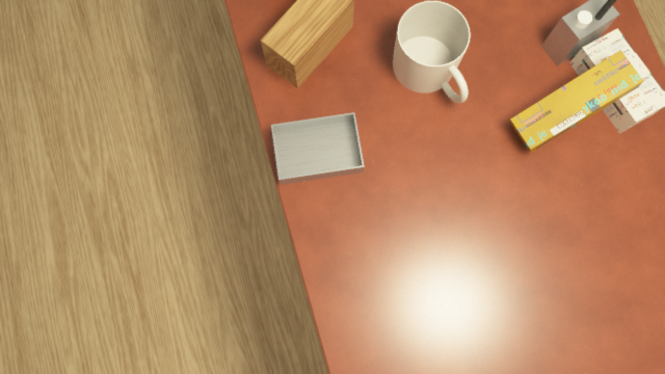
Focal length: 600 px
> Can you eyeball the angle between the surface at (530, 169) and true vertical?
90°
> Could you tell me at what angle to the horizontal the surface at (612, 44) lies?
0°
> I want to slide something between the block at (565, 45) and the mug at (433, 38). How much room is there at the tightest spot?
120mm
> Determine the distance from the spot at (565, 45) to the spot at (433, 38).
170mm
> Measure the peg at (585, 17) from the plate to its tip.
12mm
